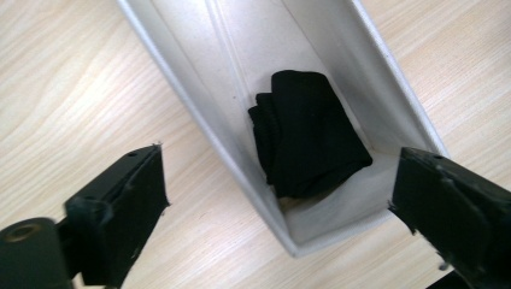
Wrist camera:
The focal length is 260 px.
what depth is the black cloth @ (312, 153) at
about 18.7 cm

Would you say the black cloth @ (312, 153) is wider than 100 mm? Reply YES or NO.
NO

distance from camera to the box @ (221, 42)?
about 23.0 cm

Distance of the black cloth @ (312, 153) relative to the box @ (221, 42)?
about 12.7 cm

